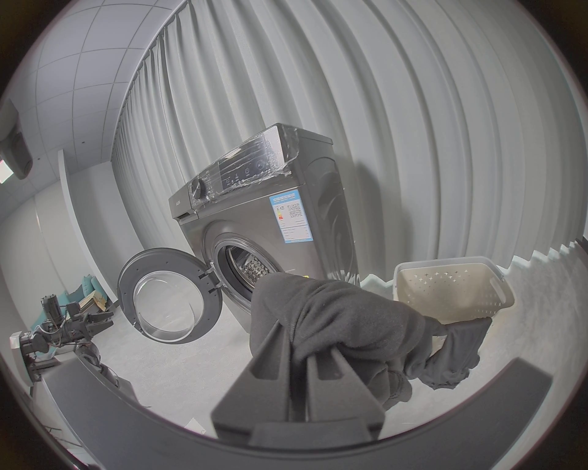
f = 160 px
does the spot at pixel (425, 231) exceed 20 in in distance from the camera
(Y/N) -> Y.
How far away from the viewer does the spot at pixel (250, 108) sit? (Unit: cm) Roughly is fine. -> 76
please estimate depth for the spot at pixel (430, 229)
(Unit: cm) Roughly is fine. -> 65
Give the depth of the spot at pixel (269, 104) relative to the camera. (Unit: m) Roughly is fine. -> 0.68
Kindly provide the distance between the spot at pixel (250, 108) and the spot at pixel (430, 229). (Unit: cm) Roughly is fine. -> 119
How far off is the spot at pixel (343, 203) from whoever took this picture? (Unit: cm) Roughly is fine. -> 60
